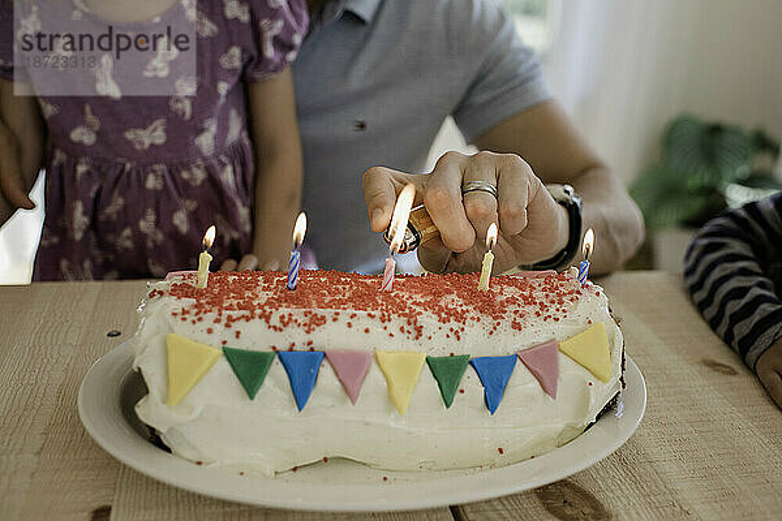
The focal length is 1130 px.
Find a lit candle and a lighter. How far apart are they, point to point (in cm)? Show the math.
Lit candle: at (398, 232), depth ≈ 67.5 cm
Lighter: at (416, 229), depth ≈ 73.4 cm
Gap in the image plane ≈ 1.3 cm
Depth gap = 73.4 - 67.5 = 5.9 cm
Straight-line distance = sqrt(gap in the image plane^2 + depth gap^2) = sqrt(1.3^2 + 5.9^2) = 6.0 cm
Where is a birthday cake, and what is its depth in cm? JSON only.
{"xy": [373, 367], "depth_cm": 63.4}
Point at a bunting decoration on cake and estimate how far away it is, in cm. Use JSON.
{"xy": [392, 369], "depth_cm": 63.2}
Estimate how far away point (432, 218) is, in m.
0.727
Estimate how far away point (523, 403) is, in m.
0.649
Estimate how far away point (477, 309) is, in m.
0.677
